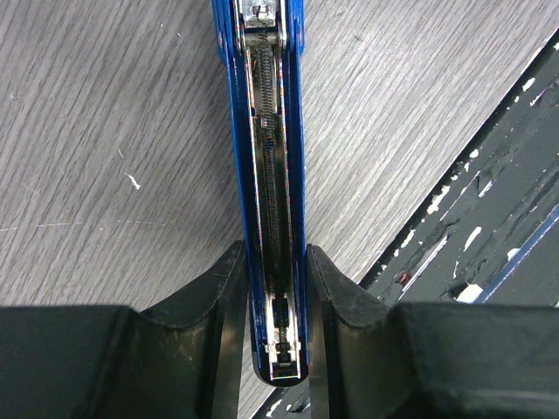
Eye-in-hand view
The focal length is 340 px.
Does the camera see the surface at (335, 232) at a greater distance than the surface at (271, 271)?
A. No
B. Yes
B
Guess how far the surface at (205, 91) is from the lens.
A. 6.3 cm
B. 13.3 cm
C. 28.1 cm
B
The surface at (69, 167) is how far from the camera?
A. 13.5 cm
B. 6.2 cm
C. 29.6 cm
A
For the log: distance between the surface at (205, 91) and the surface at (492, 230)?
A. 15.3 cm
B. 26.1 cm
A
